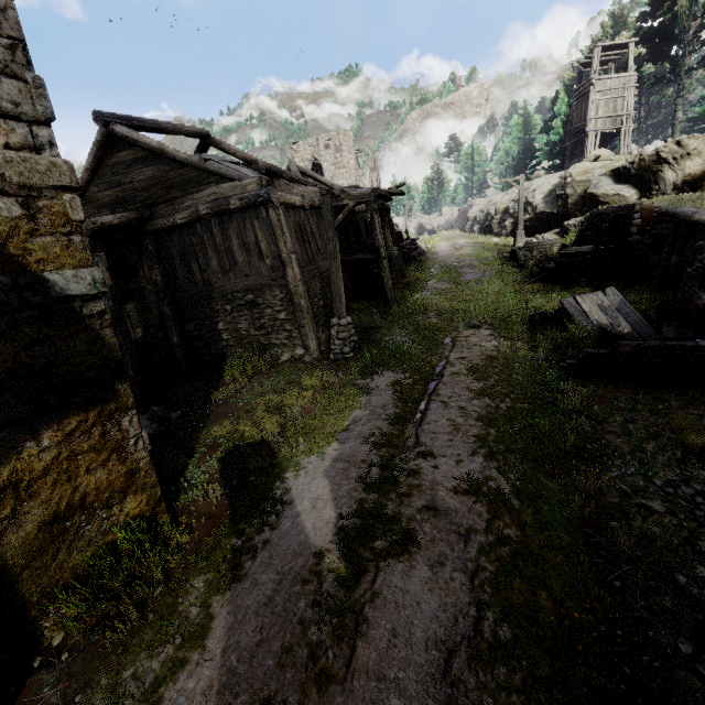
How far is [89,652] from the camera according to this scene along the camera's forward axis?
424cm

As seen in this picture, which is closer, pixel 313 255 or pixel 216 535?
pixel 216 535

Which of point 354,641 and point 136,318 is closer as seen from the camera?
point 354,641

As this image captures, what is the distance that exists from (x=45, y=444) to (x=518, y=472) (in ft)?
21.9

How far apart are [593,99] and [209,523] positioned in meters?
39.0

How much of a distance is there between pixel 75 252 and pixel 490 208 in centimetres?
4217

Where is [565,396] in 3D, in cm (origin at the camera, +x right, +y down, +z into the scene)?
(449, 92, 742)

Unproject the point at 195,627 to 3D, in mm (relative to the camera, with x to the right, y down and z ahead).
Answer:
(-1851, 3241, 4156)

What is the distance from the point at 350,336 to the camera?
11.2 metres

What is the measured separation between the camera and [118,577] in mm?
5027

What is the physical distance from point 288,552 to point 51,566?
9.55 ft

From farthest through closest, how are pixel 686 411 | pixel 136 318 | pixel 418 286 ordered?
pixel 418 286 → pixel 136 318 → pixel 686 411

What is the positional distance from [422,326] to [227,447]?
7796 mm

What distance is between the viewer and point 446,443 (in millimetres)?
6598

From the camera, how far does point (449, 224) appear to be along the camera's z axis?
56.1 m

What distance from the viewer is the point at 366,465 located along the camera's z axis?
20.8 feet

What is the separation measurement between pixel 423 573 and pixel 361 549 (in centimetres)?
87

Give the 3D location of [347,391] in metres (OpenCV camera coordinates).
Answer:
(-0.13, 1.01, 9.07)

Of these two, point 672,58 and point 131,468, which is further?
point 672,58

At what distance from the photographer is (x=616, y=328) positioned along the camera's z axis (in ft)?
31.5

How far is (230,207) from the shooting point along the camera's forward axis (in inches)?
431

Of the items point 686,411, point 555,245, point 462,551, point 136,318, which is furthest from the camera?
point 555,245

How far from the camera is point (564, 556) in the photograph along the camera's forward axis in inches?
172
